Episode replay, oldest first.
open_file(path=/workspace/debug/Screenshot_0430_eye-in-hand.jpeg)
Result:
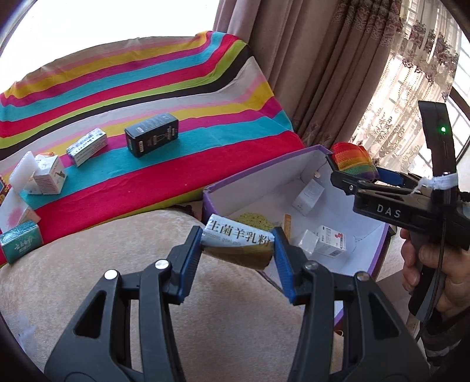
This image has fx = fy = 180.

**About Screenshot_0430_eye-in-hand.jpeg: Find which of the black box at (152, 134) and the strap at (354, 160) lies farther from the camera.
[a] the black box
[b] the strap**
a

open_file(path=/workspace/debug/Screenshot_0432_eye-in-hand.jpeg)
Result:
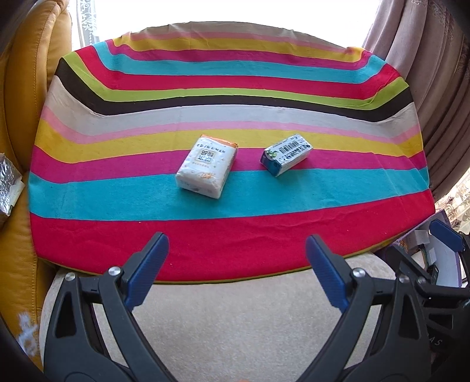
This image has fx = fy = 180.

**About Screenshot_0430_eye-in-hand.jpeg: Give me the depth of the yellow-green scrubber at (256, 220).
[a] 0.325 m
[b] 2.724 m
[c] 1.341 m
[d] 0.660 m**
a

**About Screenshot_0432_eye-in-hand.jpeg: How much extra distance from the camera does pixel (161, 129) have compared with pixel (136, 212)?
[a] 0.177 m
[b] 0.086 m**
b

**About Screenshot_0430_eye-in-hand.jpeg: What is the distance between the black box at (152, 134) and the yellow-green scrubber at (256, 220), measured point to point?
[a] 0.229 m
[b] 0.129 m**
a

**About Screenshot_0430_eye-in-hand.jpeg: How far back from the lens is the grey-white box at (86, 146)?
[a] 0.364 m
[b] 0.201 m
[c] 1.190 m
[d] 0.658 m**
b

